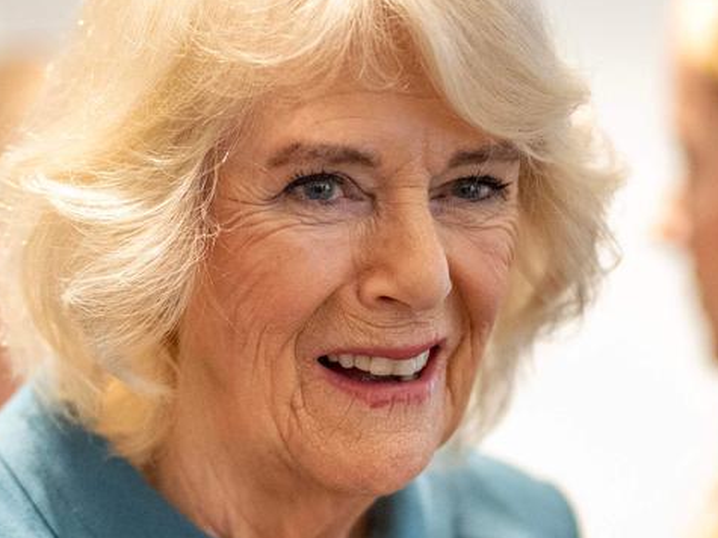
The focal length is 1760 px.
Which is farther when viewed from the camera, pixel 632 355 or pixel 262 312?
pixel 632 355

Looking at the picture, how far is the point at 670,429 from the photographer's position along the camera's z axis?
13.7ft

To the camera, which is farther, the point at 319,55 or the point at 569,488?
the point at 569,488

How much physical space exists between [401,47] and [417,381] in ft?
1.02

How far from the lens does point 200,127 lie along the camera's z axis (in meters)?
1.52

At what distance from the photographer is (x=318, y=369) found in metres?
1.58

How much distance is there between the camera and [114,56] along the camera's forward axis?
1.54 metres

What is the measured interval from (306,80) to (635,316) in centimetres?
277

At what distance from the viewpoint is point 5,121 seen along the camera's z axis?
2.97 metres

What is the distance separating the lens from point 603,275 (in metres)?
1.83

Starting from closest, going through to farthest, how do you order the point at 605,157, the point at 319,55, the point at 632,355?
the point at 319,55, the point at 605,157, the point at 632,355

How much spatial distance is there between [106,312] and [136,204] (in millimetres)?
99

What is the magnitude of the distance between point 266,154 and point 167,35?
13 centimetres

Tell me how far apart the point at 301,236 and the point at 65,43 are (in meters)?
0.31

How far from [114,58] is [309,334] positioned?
30cm

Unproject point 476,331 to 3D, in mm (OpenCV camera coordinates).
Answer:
(111, 59, 1660)

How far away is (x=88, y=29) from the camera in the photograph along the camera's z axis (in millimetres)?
1595

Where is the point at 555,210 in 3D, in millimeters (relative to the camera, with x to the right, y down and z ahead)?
(194, -57, 1753)

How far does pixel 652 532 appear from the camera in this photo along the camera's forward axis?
13.7 ft

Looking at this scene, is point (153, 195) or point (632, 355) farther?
point (632, 355)

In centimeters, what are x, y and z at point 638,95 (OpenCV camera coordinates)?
(64, -39, 404)

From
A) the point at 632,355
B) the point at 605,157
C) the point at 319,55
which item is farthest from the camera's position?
the point at 632,355

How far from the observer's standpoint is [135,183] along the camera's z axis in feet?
5.04
